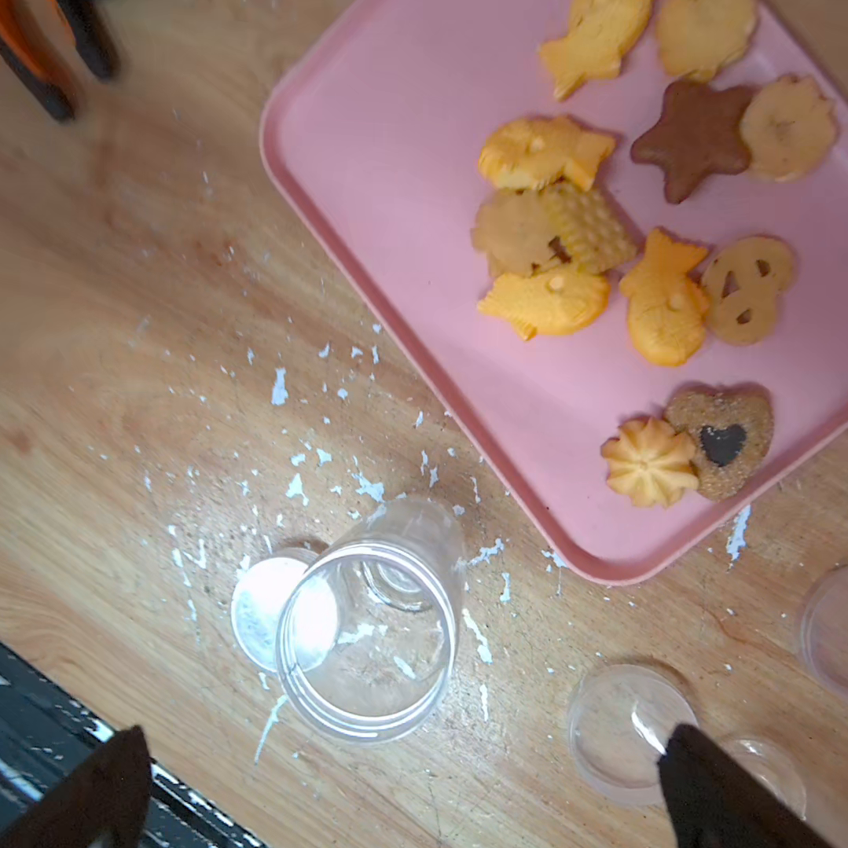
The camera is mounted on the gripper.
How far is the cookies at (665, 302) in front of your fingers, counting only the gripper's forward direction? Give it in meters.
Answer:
about 0.193 meters
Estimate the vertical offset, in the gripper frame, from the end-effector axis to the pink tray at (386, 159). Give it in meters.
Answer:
up: 0.094 meters
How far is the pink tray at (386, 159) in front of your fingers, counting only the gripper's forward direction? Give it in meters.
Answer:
about 0.259 meters
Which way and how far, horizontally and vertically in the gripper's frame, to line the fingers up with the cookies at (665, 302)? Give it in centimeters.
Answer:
right: 12.1 centimeters, up: 3.6 centimeters
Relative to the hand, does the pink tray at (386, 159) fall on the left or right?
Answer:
left
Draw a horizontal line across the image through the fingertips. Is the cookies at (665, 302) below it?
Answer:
no
